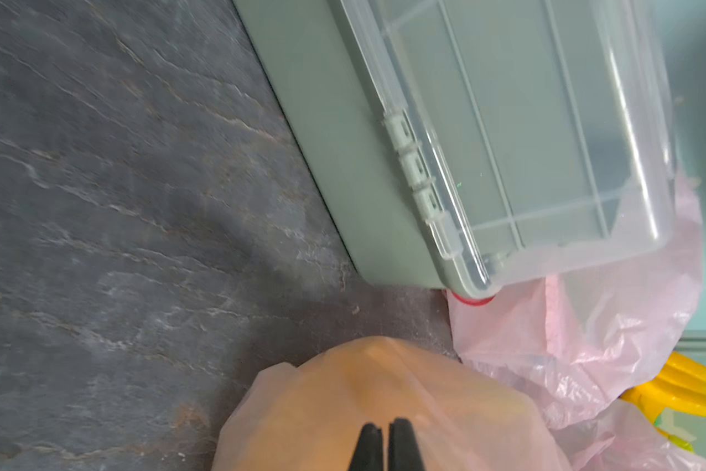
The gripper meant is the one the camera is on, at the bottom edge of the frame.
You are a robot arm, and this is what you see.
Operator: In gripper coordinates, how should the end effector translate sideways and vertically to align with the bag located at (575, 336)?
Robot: 15.4 cm to the right, 9.9 cm down.
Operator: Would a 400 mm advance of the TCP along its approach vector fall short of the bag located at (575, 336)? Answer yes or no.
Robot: No.
